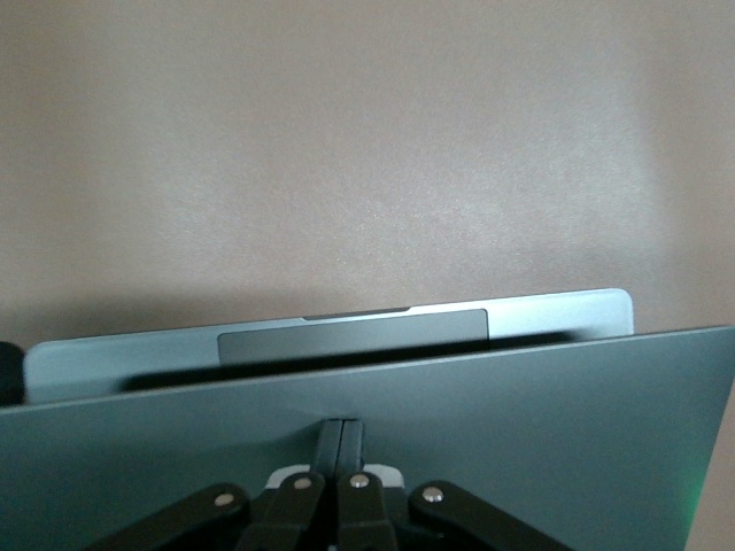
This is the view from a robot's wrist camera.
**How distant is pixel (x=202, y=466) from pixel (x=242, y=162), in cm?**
14.1 cm.

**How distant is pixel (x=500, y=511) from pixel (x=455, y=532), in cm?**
1.3 cm.

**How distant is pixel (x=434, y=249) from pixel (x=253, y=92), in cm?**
12.1 cm.

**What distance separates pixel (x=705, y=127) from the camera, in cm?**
25.5 cm.

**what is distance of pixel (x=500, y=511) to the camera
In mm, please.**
103 mm.

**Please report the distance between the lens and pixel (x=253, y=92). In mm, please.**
220 mm.

